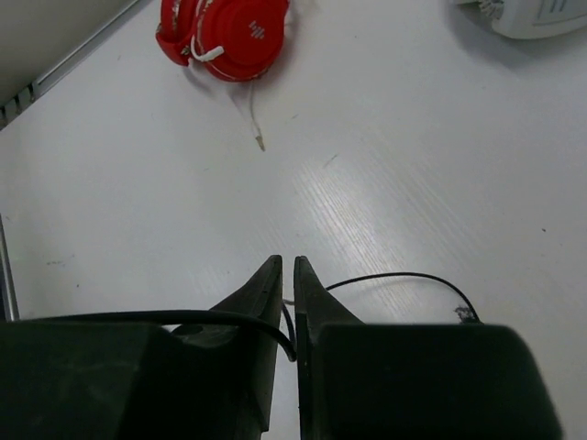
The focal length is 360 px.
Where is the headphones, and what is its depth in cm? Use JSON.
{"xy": [233, 36], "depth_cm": 32.9}
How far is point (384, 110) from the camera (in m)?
0.324
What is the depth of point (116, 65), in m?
0.475
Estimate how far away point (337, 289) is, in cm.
29.1
